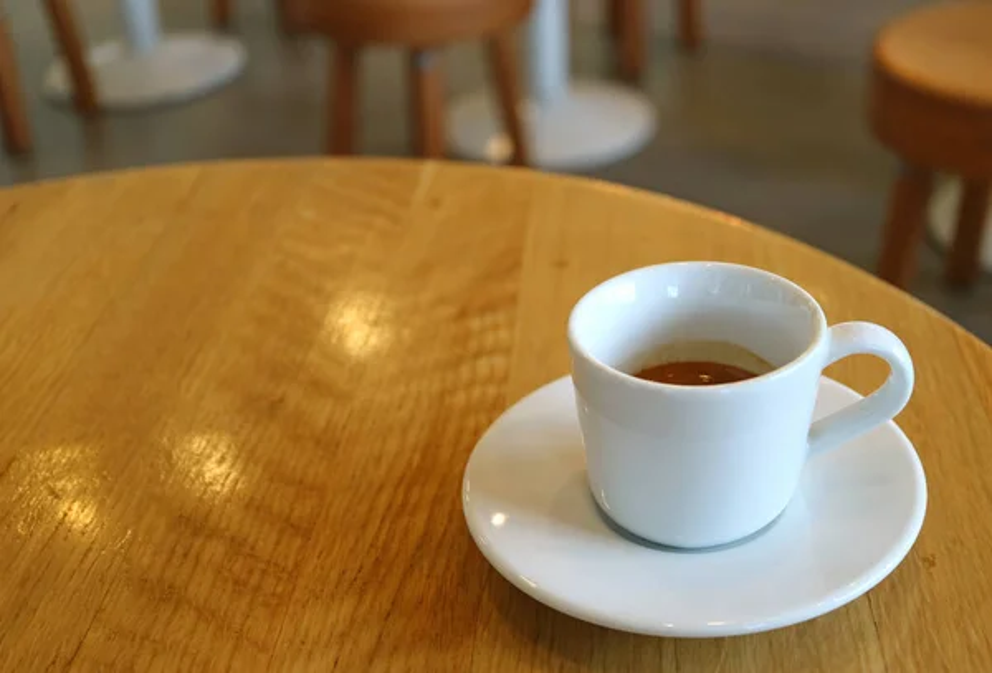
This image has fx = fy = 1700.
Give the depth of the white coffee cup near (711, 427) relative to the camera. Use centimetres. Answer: 42.1 centimetres
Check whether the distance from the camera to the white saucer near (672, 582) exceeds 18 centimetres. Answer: Yes
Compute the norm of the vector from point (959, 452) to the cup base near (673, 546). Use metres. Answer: 0.099 metres
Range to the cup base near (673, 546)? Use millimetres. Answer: 443 millimetres
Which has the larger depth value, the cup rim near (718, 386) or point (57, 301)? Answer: Point (57, 301)
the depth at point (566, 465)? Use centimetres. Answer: 47.4 centimetres
